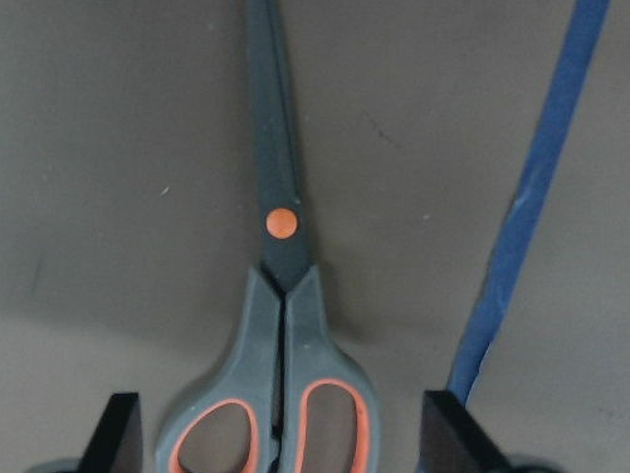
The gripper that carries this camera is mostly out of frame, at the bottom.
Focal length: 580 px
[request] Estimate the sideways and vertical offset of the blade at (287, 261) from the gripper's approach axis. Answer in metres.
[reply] 0.006 m right and 0.050 m up
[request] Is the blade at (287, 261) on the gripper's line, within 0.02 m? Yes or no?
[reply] No
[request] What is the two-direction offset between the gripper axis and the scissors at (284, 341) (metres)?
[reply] 0.006 m right and 0.021 m up
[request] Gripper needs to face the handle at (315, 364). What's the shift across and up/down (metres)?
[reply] 0.015 m right and 0.014 m up
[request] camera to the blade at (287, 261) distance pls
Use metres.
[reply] 0.197 m
